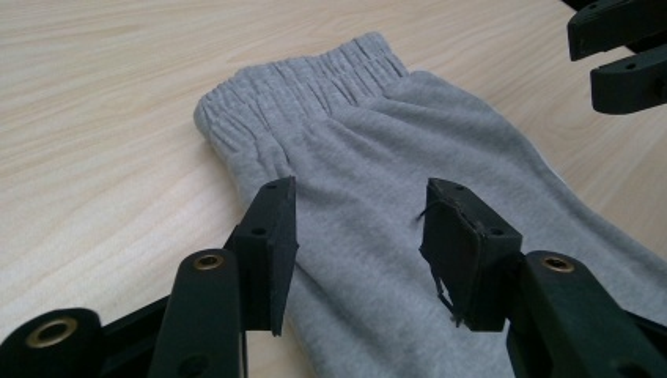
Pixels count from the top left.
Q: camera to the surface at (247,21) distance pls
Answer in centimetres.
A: 27.0 cm
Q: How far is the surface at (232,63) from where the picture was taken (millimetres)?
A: 243 mm
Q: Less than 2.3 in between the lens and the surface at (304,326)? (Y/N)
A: N
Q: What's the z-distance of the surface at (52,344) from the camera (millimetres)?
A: 54 mm
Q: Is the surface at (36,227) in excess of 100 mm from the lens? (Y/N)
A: Y
